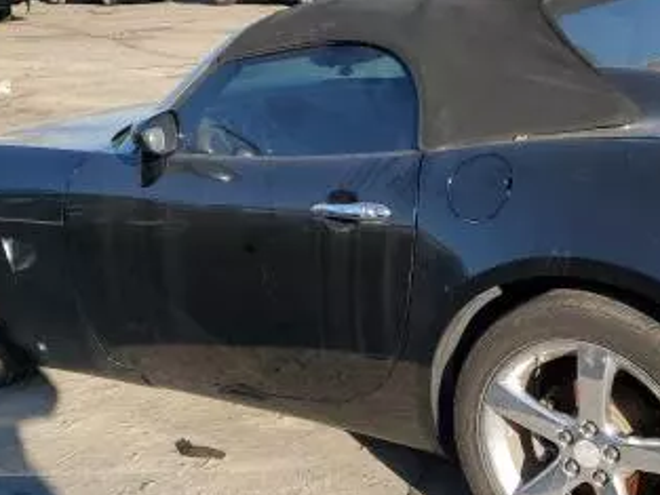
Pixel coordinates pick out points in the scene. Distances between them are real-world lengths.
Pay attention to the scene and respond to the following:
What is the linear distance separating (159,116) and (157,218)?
12.4 inches

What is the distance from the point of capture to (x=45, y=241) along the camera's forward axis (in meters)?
3.54

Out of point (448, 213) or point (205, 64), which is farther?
point (205, 64)

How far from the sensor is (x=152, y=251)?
3.20 metres

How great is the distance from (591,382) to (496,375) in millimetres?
246

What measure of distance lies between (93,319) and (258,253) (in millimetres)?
829

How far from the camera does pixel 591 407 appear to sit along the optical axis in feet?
7.76

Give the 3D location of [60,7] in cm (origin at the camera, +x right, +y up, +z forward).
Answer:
(-671, 604, 2718)

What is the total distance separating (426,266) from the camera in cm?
253

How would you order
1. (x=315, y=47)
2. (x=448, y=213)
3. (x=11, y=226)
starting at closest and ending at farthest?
(x=448, y=213) < (x=315, y=47) < (x=11, y=226)

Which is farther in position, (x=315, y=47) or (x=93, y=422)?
(x=93, y=422)

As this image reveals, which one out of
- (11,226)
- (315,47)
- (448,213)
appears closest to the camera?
(448,213)

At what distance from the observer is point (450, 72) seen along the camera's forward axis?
2672mm

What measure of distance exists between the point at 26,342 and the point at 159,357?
704 millimetres

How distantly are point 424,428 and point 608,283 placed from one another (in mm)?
738

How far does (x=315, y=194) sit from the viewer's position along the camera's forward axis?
2.78 m

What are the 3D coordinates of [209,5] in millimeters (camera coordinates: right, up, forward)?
(-2780, 5714, 25019)

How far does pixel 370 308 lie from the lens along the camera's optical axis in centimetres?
269

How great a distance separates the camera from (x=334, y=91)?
294 centimetres

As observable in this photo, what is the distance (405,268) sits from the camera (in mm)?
2571

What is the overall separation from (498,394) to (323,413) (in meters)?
0.65

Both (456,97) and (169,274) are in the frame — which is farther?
(169,274)

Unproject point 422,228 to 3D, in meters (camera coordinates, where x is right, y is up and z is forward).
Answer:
(0.23, 0.05, 2.53)
